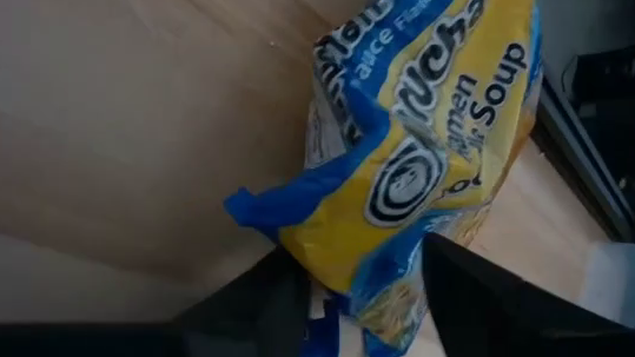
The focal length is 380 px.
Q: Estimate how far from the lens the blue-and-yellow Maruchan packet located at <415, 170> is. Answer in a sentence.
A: The depth of the blue-and-yellow Maruchan packet located at <415, 170> is 3.1 inches.
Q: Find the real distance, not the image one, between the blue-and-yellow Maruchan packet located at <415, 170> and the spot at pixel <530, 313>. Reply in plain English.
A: Straight-line distance, the blue-and-yellow Maruchan packet located at <415, 170> to the spot at pixel <530, 313>: 1.3 inches.
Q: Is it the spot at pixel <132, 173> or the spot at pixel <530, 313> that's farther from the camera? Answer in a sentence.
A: Of the two, the spot at pixel <132, 173> and the spot at pixel <530, 313>, the farther is the spot at pixel <132, 173>.
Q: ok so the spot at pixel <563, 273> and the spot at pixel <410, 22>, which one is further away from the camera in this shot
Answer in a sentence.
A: Between the spot at pixel <563, 273> and the spot at pixel <410, 22>, the object deeper in the scene is the spot at pixel <563, 273>.
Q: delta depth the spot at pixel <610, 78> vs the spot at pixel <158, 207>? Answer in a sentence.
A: The offset in depth of the spot at pixel <610, 78> relative to the spot at pixel <158, 207> is 87.1 inches.
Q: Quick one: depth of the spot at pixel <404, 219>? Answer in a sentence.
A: The distance between the lens and the spot at pixel <404, 219> is 3.3 inches.
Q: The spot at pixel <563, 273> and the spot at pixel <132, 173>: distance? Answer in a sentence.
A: The spot at pixel <132, 173> lies at a distance from the spot at pixel <563, 273> of about 12.2 inches.
